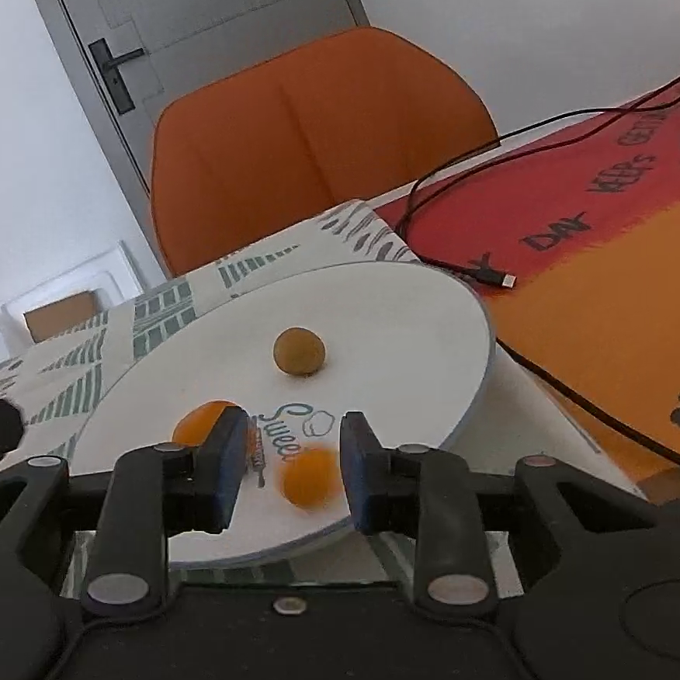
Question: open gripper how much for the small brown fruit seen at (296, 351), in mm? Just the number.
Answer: 28

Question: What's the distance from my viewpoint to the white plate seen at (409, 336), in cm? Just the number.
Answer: 27.8

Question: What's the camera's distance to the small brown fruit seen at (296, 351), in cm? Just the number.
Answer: 30.5

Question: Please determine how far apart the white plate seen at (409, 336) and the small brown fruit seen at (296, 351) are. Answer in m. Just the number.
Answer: 0.062

